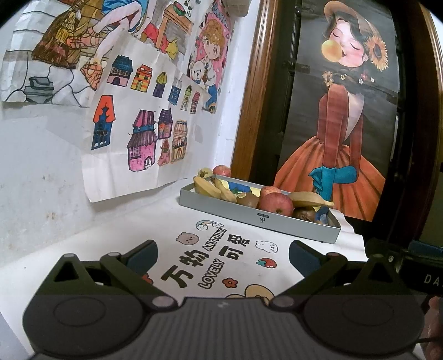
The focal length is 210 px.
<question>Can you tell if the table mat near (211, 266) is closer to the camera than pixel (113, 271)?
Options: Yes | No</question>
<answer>No</answer>
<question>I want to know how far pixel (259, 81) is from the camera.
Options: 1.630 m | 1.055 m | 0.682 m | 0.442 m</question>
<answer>0.682 m</answer>
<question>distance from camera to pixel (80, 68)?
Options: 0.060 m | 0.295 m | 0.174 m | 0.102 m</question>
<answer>0.174 m</answer>
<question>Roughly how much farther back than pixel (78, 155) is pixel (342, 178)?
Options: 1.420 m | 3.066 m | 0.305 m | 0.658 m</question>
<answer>0.658 m</answer>
